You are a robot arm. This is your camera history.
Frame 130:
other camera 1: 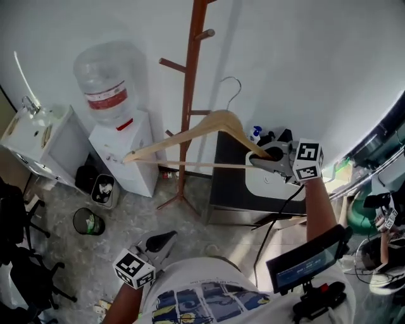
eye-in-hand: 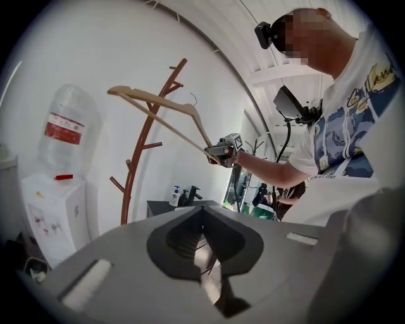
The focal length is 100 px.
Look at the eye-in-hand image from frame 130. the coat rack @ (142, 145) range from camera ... 0.38 metres
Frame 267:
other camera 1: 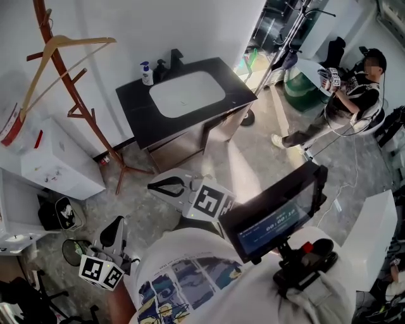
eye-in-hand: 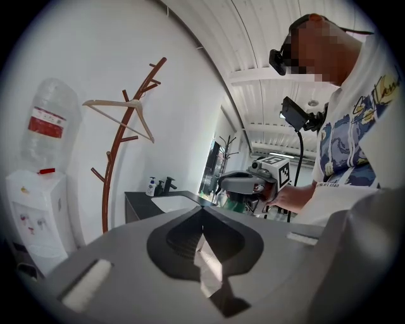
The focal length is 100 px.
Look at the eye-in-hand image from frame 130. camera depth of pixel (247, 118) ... 1.96 metres
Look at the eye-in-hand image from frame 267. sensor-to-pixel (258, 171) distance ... 0.23 metres
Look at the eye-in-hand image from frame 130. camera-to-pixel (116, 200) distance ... 0.52 metres
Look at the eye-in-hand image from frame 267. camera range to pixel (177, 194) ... 1.03 metres
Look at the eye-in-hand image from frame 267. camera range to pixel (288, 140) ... 2.65 metres
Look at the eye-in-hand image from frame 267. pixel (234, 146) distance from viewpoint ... 2.83 metres
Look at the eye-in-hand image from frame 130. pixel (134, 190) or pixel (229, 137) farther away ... pixel (134, 190)
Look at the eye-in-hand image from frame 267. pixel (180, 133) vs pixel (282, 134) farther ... pixel (282, 134)
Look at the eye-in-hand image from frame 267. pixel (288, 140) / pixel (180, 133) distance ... 3.69 metres
